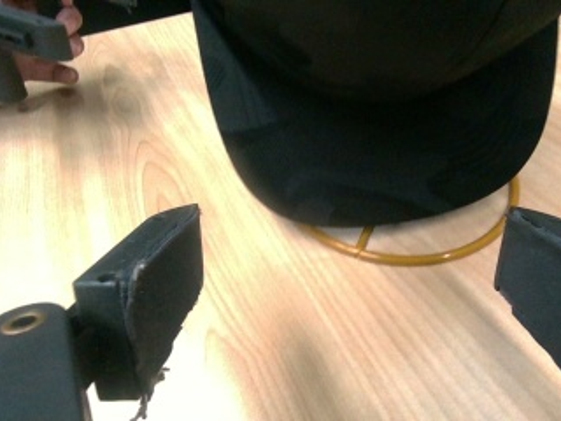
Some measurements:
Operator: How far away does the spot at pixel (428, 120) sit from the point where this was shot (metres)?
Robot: 0.188 metres.
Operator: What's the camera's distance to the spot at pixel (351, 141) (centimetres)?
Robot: Its depth is about 19.0 centimetres.
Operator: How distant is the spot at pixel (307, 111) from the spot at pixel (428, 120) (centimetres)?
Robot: approx 6.2 centimetres
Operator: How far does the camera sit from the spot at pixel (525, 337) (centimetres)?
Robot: Roughly 16.8 centimetres from the viewpoint.
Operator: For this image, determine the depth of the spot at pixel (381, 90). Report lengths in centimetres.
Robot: The depth is 16.0 centimetres.
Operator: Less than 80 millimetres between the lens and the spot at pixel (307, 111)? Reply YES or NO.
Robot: NO
